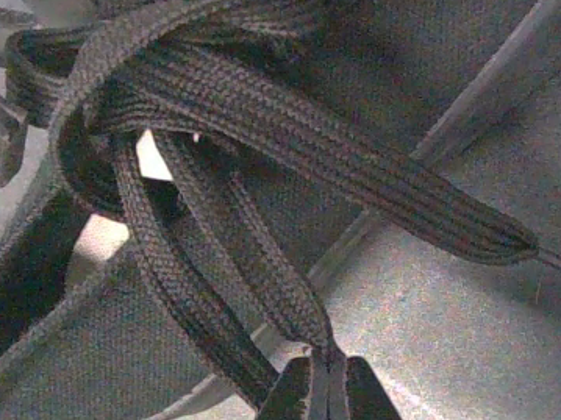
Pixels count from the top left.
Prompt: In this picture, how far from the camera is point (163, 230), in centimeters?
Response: About 10.5 cm

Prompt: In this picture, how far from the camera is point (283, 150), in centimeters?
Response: About 9.1 cm

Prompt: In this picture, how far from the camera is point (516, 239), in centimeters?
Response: About 9.9 cm

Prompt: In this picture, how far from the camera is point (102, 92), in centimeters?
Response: About 9.5 cm

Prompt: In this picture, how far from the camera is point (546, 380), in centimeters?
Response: About 13.1 cm

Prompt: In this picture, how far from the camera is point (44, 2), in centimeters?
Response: About 12.4 cm

